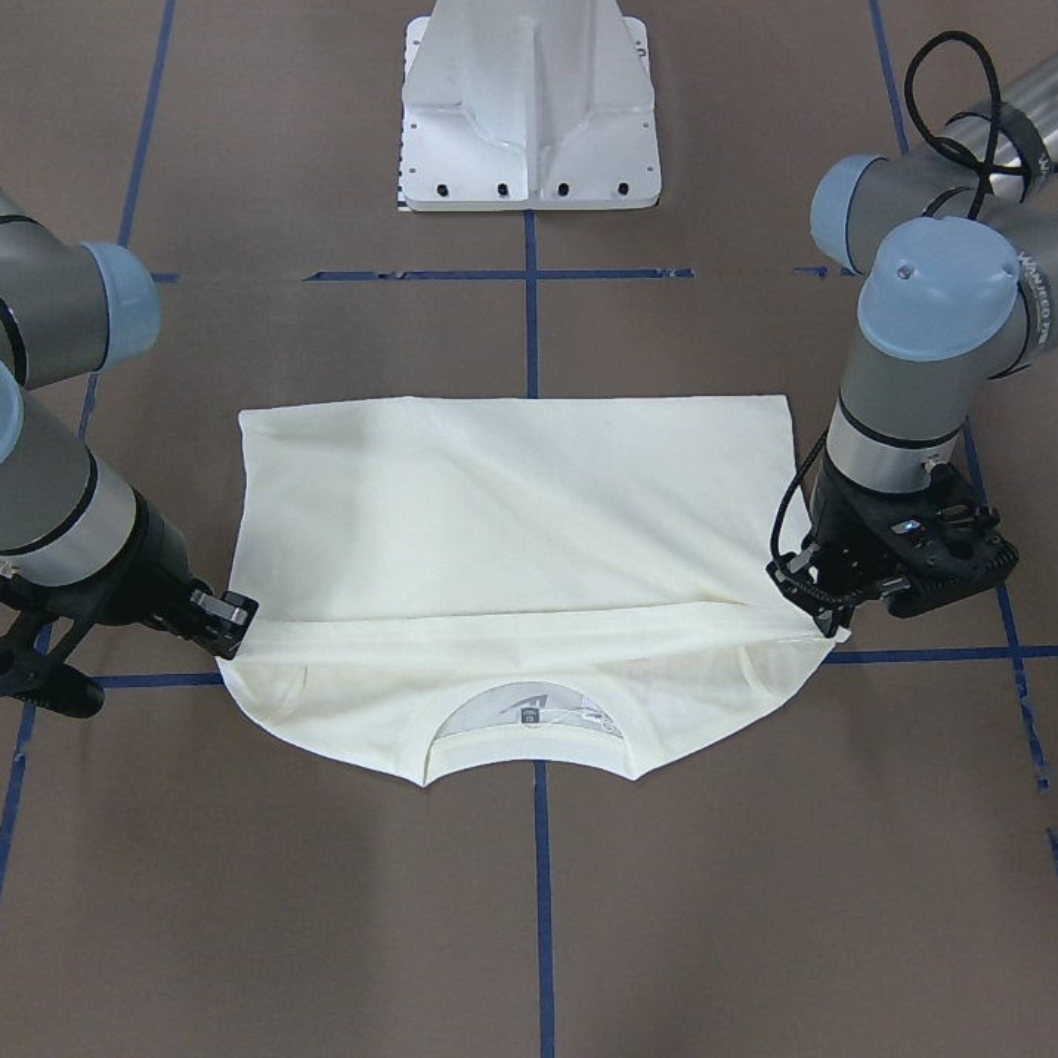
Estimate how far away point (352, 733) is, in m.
0.796
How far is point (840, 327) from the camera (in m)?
0.994
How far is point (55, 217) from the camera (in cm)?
100.4
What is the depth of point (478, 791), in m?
0.791
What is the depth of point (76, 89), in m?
1.068
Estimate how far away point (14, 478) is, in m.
0.488
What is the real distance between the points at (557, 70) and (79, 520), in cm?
64.6
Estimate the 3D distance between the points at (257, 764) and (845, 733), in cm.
46.5
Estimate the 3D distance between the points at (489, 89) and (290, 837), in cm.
71.1
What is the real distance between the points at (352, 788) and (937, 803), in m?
0.458
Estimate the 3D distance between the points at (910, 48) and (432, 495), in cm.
75.7
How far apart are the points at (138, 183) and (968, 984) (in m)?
1.038
